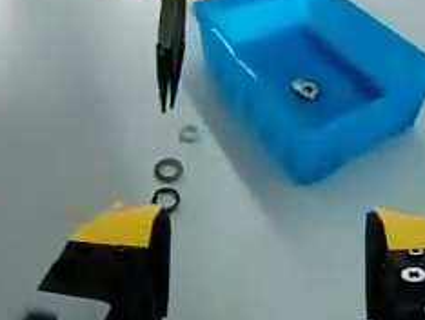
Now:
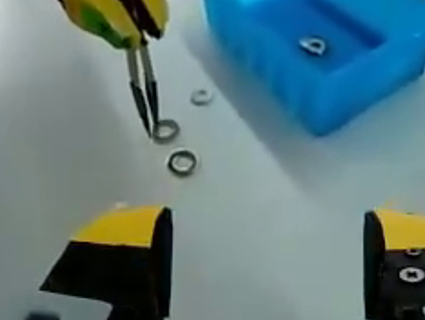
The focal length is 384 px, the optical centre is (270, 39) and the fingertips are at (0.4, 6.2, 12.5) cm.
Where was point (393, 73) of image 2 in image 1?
[382, 127]
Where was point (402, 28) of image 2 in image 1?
[395, 82]
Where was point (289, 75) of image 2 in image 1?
[278, 125]
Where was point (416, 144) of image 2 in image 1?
[400, 198]
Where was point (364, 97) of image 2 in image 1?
[352, 148]
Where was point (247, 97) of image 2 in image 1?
[235, 139]
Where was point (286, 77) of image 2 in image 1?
[274, 125]
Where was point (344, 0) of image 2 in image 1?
[341, 43]
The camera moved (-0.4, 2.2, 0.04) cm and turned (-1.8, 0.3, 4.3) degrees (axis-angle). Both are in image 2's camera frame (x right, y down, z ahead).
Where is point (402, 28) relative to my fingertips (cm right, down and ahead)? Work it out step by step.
Same point in image 1: (395, 82)
Lens distortion: too large to triangulate
Estimated depth ≈ 28.2 cm
Right of the camera ≈ 10.1 cm
Down from the camera ≈ -0.9 cm
Offset = (right, down, depth) − fingertips = (10.1, -0.9, 28.2) − (0.4, 6.2, 12.5) = (9.7, -7.1, 15.7) cm
Between the fingers? no
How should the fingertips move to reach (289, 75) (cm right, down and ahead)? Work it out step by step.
Same point in image 1: (278, 125)
Lens distortion: small
Without the rotation = (278, 125) rotated by (1.8, -0.3, -4.3) degrees = (282, 112)
Disparity in y = 112 − 75 = 37 px
Pixels from centre = 112 − 39 = 73 px
Depth = (focal length × move down − pixels from centre × move ahead) ÷ disparity = (384 × 2.2 − 73 × 0.04) ÷ 37 = (844.8 − 2.92) ÷ 37 = 841.88 ÷ 37 = 22.8 cm
Right of the camera = (x − centre x) × depth ÷ focal length = (289 − 270) × 22.8 ÷ 384 = 1.1 cm
Down from the camera = (y − centre y) × depth ÷ focal length = (75 − 39) × 22.8 ÷ 384 = 2.1 cm
Offset = (right, down, depth) − fingertips = (1.1, 2.1, 22.8) − (0.4, 6.2, 12.5) = (0.7, -4.1, 10.3) cm
Between the fingers? no
